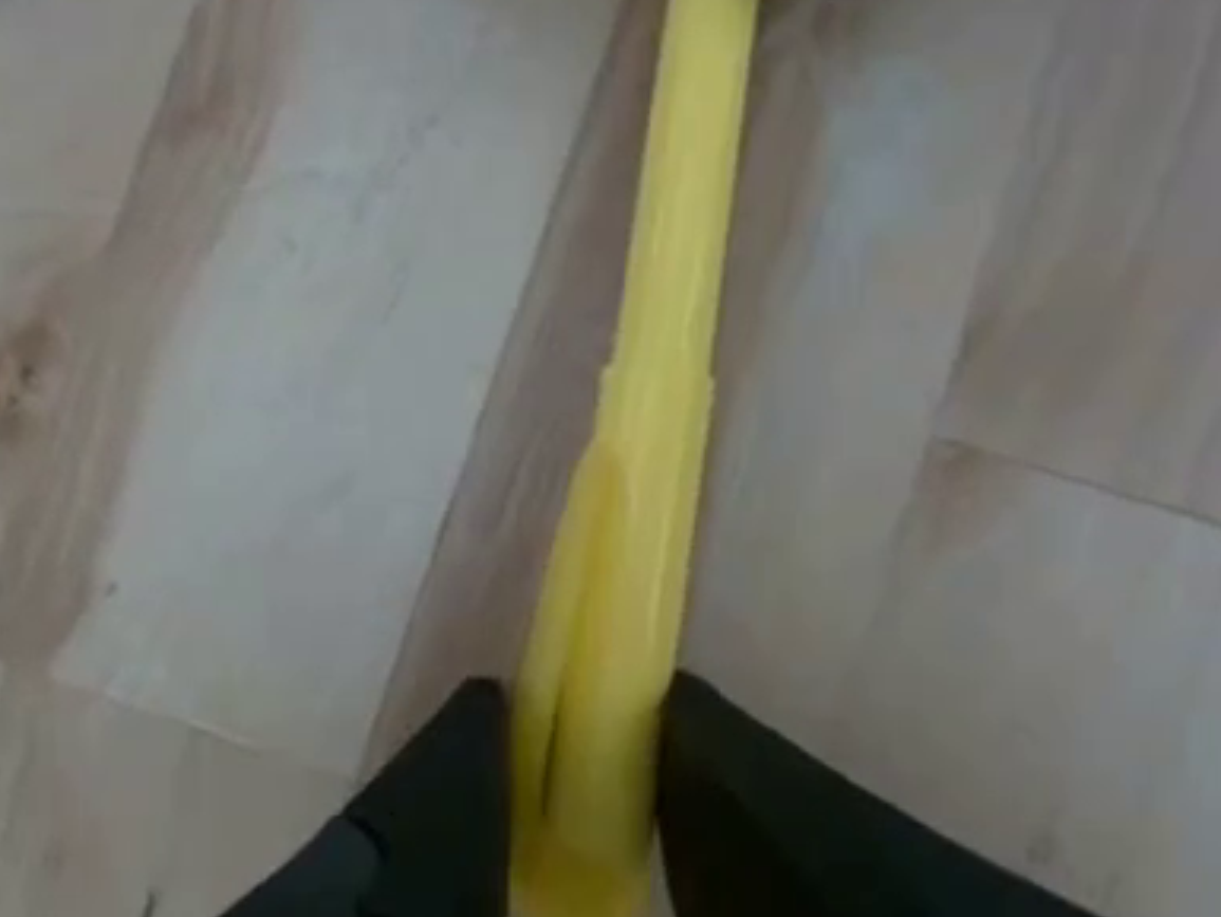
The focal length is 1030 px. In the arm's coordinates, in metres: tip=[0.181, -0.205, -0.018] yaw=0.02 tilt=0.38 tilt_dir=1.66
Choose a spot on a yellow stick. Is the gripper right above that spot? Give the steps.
Yellow stick: at (610, 607)
Where the gripper would land: (569, 713)
Error right in the picture: about 0.003 m
Error up in the picture: about 0.012 m
Picture right, in the arm's axes = (cos(yaw), sin(yaw)) = (cos(0.02), sin(0.02)) = (1.000, 0.020)
Picture up, in the arm's axes = (-sin(yaw), cos(yaw)) = (-0.020, 1.000)
Move = error right * picture right + error up * picture up = 0.003 * (1.000, 0.020) + 0.012 * (-0.020, 1.000) = (0.003, 0.012) m
Target = tip + move = (0.181, -0.205) + (0.003, 0.012) = (0.184, -0.193) m
Distance to move = sqrt(0.003^2 + 0.012^2) = 0.012 m
Lined up (within 0.02 m)? 0.012 < 0.02, so yes
